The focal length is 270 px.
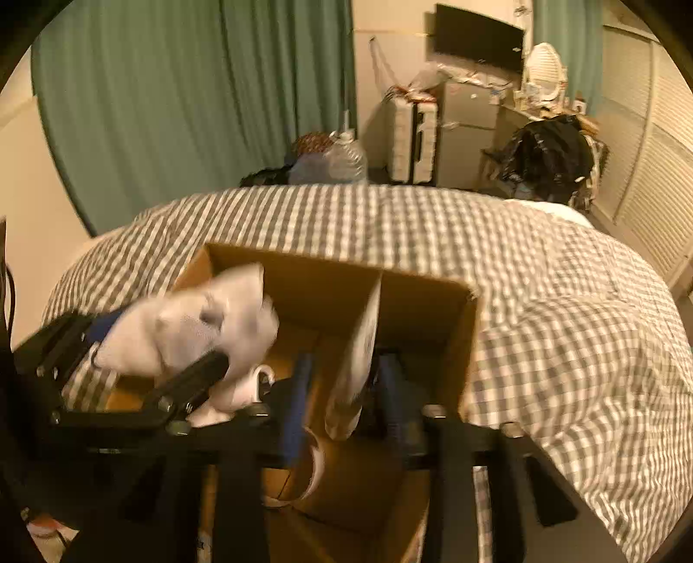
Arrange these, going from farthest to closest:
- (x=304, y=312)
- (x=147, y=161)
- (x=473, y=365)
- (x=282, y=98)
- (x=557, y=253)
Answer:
(x=282, y=98)
(x=147, y=161)
(x=557, y=253)
(x=304, y=312)
(x=473, y=365)

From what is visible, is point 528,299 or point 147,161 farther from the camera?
point 147,161

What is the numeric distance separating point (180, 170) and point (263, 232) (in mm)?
1170

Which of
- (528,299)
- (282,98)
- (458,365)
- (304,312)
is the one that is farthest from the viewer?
(282,98)

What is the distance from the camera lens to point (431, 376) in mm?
196

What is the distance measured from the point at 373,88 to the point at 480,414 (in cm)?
209.2

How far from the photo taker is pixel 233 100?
1513 mm

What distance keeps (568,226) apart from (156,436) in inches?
22.78

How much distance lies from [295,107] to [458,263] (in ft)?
6.88

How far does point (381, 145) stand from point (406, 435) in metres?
2.18

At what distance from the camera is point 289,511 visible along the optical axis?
0.534 ft

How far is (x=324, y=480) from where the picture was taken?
0.583 ft

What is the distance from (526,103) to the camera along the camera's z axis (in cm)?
126.5

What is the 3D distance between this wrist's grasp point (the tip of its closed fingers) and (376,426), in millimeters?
89

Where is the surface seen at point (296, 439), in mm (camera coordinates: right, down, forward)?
(-15, 46, 73)

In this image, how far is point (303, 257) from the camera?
0.582 ft

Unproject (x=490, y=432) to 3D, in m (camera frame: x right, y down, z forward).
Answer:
(0.047, 0.046, 0.068)

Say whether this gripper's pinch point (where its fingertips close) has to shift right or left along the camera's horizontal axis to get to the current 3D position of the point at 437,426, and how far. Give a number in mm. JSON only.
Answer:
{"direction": "right", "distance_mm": 26}

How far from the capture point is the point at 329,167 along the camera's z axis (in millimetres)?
1430

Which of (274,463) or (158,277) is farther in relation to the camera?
(158,277)

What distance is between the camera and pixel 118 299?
245mm

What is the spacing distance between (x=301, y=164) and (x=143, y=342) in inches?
69.40

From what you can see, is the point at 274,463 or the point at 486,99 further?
the point at 486,99

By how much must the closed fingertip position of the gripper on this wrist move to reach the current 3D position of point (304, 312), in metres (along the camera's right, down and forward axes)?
(-0.038, -0.017, 0.107)

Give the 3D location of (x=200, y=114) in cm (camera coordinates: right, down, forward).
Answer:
(-86.0, -104.1, 115.1)

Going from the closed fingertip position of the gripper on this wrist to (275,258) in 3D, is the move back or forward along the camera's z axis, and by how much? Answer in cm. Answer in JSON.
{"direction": "forward", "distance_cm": 6.0}

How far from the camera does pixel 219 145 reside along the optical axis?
57.08 inches
